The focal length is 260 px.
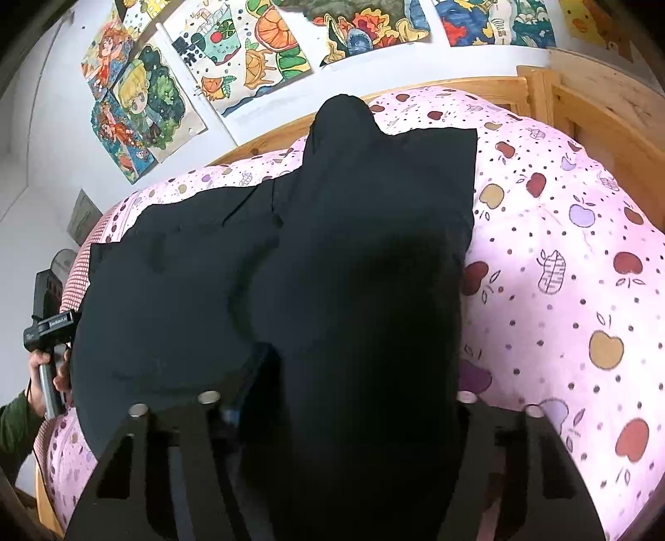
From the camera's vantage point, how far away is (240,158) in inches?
21.02

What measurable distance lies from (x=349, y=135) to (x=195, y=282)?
12.6 centimetres

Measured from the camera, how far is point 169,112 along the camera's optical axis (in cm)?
48.5

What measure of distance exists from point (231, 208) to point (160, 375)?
0.397 feet

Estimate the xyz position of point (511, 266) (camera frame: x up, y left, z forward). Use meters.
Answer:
(0.007, -0.081, 0.097)

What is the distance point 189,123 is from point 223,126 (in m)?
0.118

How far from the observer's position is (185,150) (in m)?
0.589

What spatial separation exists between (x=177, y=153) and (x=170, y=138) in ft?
0.188

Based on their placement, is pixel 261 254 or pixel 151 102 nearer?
pixel 261 254

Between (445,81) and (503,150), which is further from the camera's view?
(445,81)

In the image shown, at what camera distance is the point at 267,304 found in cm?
11.8

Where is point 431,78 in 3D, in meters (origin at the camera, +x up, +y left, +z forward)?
(0.394, -0.188, 0.355)

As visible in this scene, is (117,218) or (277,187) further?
(117,218)

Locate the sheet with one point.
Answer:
(560, 258)

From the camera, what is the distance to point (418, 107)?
234 millimetres

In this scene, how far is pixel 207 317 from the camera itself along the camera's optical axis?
124 mm

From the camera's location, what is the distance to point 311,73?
401mm

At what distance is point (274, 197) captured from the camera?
0.161 m
